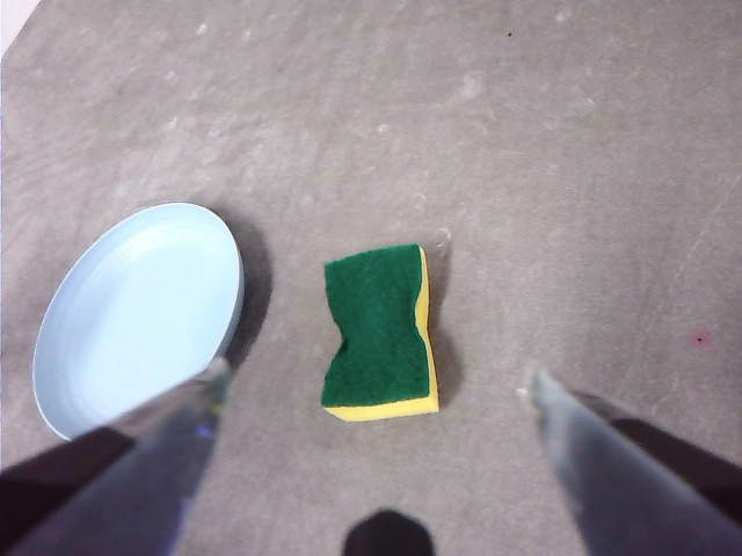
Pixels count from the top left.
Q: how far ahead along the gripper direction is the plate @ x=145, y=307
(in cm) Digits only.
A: 28.3
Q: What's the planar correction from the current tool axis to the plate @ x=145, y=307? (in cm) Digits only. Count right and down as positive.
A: (-19.5, 11.0)
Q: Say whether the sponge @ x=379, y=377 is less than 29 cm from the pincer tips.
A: Yes.
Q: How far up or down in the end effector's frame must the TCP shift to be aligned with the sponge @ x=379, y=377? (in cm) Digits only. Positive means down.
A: 8.9
